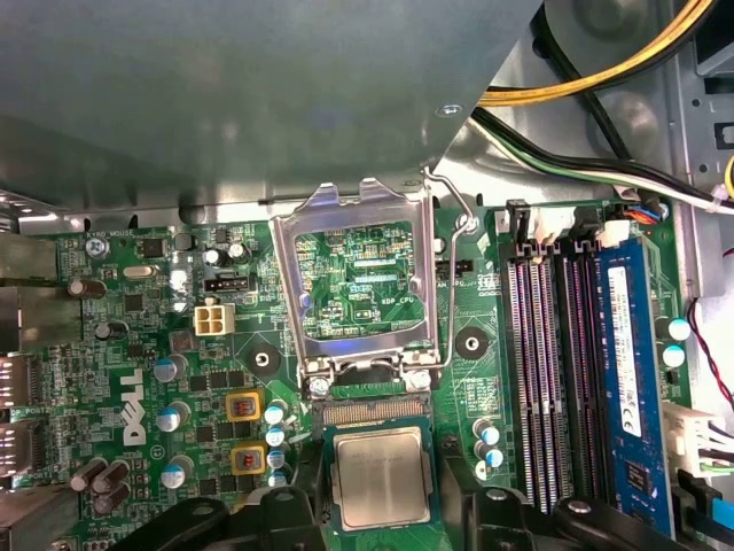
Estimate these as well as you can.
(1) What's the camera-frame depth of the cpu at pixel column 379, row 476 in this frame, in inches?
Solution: Approximately 6.0 in
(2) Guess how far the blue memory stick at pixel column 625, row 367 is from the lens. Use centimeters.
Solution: Approximately 14.3 cm
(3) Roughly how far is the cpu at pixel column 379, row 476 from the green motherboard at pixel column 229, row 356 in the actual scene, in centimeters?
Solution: Approximately 6.6 cm
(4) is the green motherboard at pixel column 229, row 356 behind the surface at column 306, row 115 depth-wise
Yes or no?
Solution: Yes
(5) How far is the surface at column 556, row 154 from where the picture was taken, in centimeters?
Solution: Approximately 17.7 cm
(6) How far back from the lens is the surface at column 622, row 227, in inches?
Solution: Approximately 5.7 in
